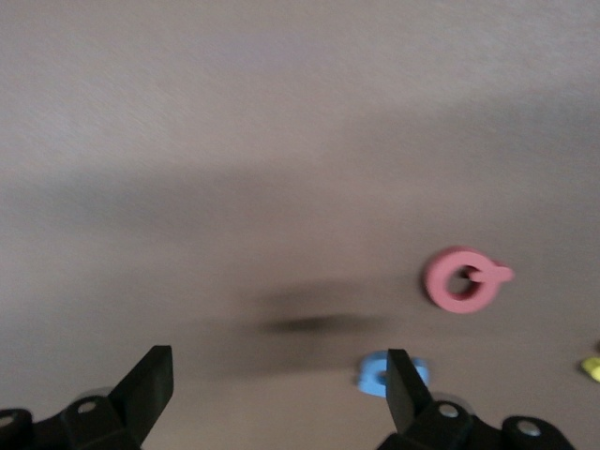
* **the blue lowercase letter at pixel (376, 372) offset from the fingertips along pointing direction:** 3 cm
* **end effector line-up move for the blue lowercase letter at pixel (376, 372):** 5 cm right; 2 cm down
